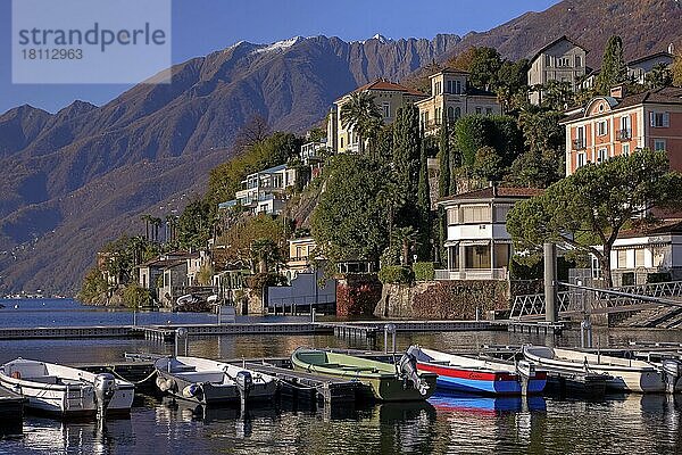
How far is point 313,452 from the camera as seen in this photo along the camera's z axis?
29.5m

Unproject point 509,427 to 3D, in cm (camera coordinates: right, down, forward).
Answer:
(498, 588, 3350)

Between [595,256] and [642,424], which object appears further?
[595,256]

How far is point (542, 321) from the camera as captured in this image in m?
68.8

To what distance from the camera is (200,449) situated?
29.7 meters

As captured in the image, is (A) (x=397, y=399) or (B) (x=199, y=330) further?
(B) (x=199, y=330)

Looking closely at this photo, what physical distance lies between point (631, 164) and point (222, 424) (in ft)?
150

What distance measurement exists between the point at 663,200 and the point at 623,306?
796 cm

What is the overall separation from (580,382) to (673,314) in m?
29.9

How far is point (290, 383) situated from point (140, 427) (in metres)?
6.35

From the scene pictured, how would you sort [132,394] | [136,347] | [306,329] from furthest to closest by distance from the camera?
[306,329], [136,347], [132,394]

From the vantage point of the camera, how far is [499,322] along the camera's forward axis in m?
72.1

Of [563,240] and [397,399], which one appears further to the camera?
[563,240]

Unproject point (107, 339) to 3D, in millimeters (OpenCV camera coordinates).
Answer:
(-13939, 6681, 67812)

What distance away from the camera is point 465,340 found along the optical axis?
63250 millimetres

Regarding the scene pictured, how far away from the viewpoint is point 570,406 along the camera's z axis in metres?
37.7

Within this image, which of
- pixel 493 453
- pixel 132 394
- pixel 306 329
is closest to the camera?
pixel 493 453

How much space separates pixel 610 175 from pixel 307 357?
36.1 meters

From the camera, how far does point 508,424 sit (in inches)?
1335

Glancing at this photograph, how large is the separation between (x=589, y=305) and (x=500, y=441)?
4409cm

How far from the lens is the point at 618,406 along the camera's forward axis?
37.4 m

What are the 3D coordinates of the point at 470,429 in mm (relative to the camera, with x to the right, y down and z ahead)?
(3750, 5865, 33031)

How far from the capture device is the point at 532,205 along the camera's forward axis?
75.2 metres
